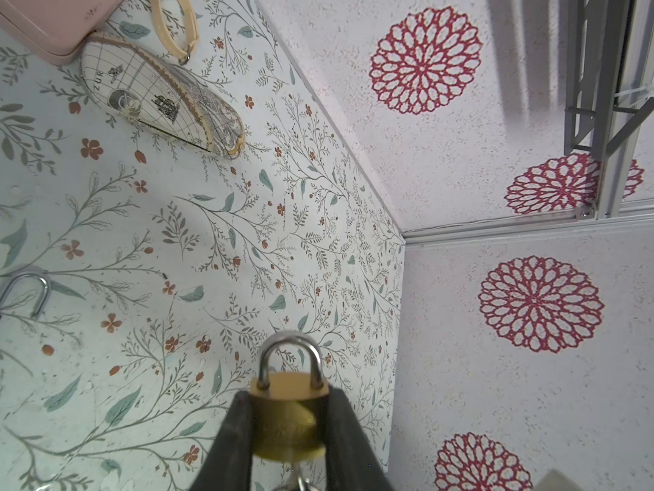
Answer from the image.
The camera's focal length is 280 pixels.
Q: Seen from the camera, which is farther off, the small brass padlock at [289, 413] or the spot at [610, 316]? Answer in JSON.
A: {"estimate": "spot at [610, 316]"}
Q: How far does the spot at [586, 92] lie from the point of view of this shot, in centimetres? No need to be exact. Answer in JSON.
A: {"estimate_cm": 38}
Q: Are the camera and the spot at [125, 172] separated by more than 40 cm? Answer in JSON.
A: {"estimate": false}
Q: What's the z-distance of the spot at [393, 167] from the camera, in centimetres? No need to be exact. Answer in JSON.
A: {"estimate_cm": 71}
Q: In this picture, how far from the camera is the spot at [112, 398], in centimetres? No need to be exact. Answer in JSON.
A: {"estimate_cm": 21}
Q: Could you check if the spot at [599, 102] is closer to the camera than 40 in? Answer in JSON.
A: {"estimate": true}
